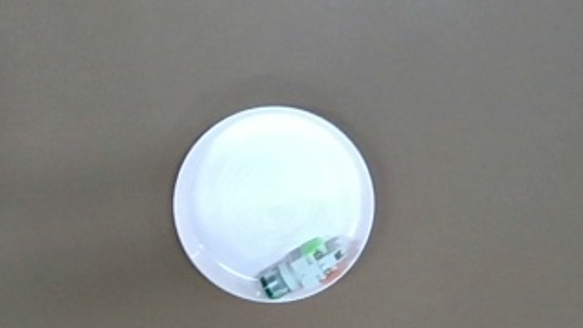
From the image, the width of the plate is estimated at 18.5 cm.
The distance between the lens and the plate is 66.0 cm.
